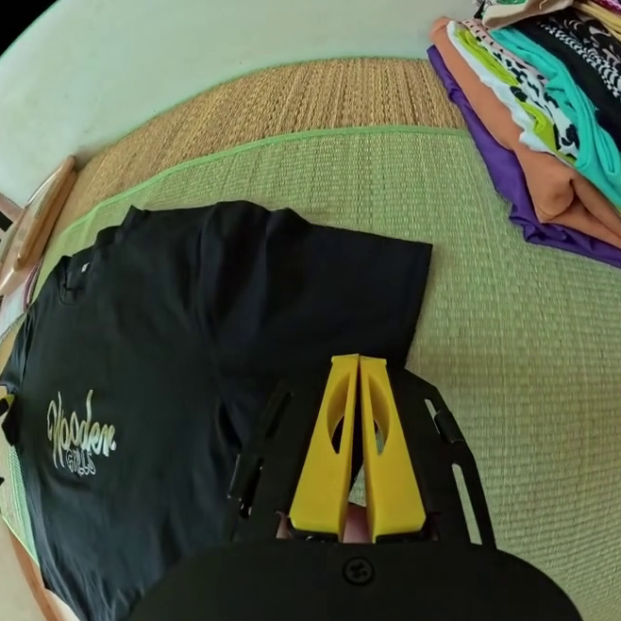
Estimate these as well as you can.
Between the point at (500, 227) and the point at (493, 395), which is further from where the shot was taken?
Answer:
That's the point at (500, 227).
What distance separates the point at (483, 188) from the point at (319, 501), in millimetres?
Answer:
Roughly 291 millimetres.
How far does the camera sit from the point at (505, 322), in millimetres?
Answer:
Roughly 169 millimetres from the viewpoint.
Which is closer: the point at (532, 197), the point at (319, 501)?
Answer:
Pretty sure it's the point at (319, 501).
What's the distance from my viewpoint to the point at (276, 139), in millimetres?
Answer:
About 312 millimetres.
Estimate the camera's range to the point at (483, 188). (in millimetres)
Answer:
It's 217 millimetres away.
